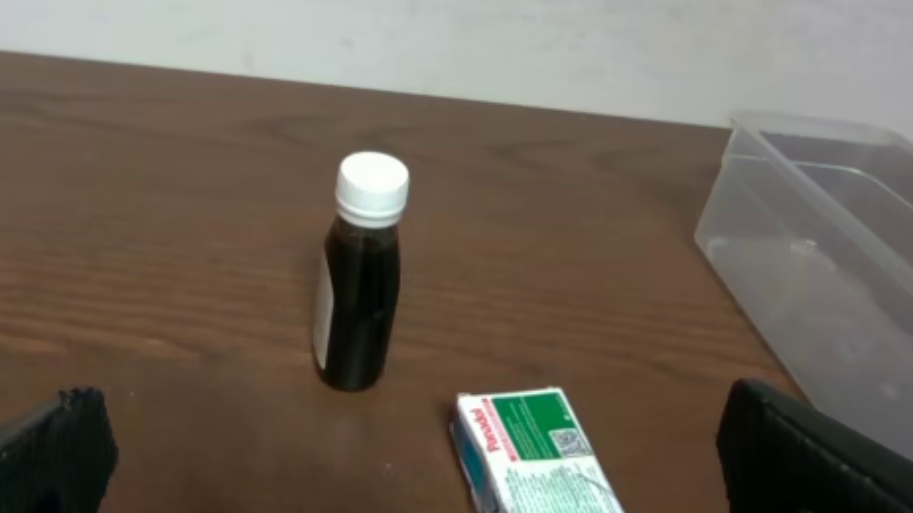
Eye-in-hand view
As seen in the photo, which lies farther from the camera: the container at 854,237 or the white cap?

The container.

I'm curious how wide the bottle is.

3.5 cm.

The white cap less wide than 4.6 cm? (yes/no)

Yes.

